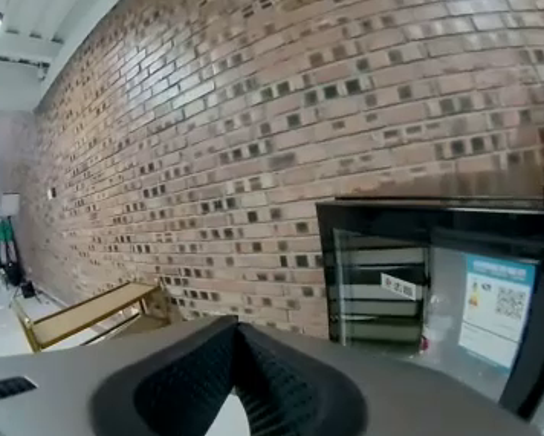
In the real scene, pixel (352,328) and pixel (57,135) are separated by 96 inches, point to point.
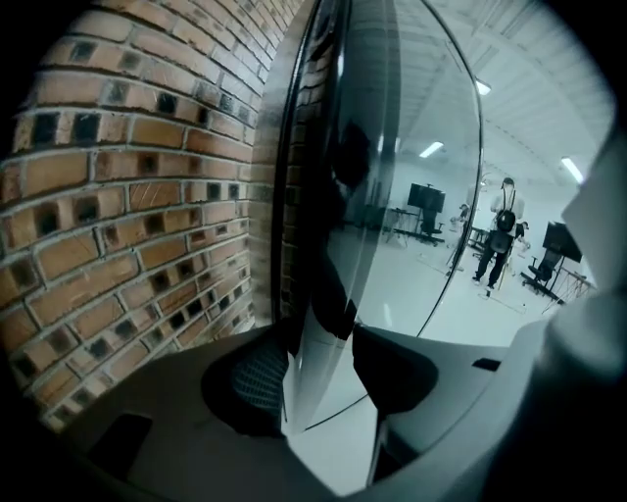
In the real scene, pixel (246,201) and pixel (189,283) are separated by 12 inches, point to point.
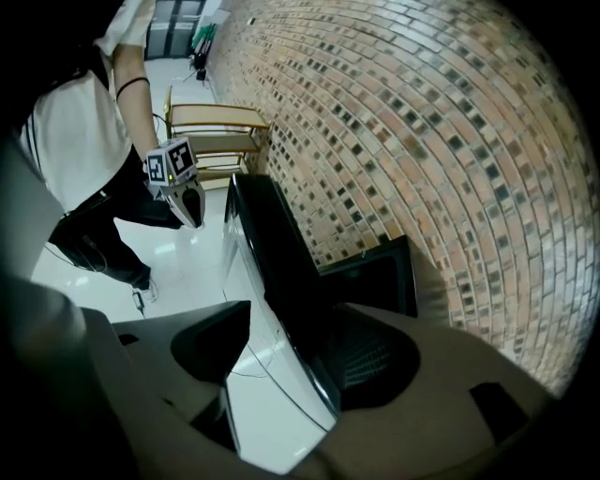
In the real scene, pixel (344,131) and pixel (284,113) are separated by 19 inches, point to point.
